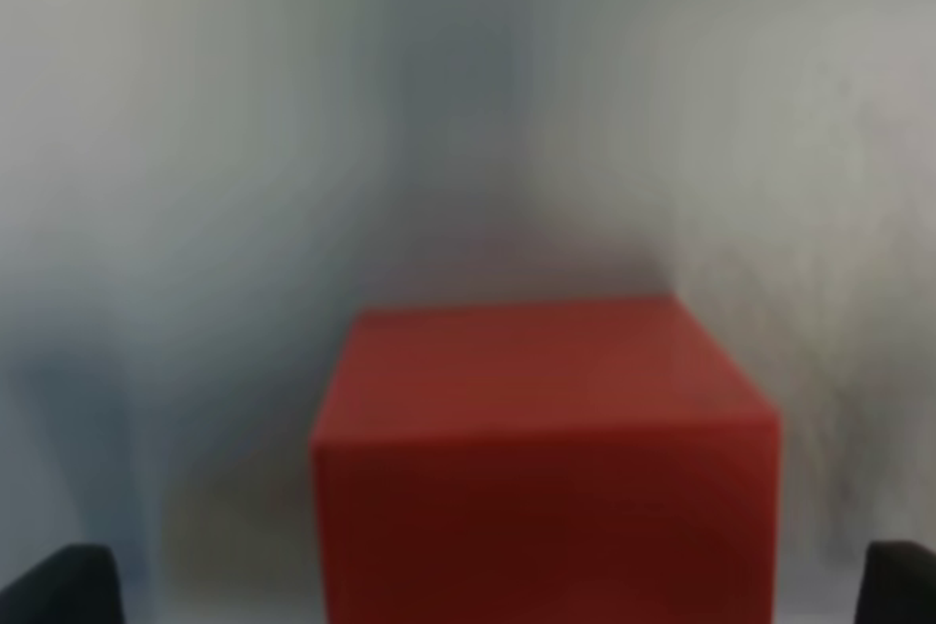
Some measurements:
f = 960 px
the red cube from fingertips, gripper axes - Right 0.1in; up 1.1in; back 0.8in
